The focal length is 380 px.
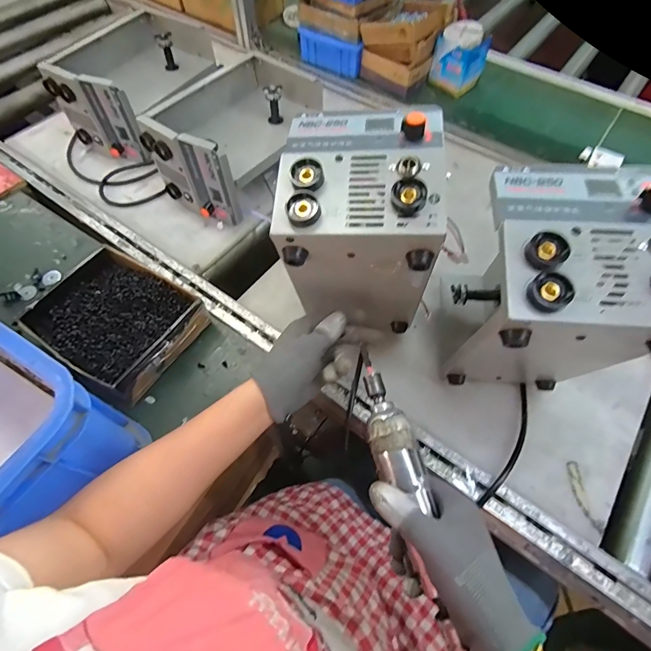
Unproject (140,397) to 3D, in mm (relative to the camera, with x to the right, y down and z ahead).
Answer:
(-257, 100, 532)

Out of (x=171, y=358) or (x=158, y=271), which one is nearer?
(x=171, y=358)

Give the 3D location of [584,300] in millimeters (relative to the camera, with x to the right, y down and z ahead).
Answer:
(202, -20, 300)

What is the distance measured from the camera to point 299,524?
57.3cm

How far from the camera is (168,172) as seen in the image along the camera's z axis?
69.2 centimetres

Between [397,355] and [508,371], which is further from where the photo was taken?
[397,355]

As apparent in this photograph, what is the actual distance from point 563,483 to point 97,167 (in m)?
0.991

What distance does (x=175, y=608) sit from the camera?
0.753 feet

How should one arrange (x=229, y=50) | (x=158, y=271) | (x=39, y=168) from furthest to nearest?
(x=229, y=50)
(x=39, y=168)
(x=158, y=271)

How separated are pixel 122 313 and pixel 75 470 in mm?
237

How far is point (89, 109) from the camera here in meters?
0.728

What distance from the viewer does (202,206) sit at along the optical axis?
2.281 ft

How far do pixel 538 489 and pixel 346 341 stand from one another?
324 mm

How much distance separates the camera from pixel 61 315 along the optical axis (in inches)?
22.04

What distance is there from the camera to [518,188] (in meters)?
0.355

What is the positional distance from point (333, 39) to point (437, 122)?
72.3 cm

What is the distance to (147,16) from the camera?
81.3 centimetres

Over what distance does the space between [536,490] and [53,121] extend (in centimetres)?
116.8

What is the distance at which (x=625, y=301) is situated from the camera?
0.301 meters

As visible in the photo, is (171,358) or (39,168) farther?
(39,168)

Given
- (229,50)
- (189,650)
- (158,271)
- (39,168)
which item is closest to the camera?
(189,650)

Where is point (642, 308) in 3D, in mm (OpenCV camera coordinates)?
(246, -13, 298)

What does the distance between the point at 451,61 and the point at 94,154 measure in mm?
792
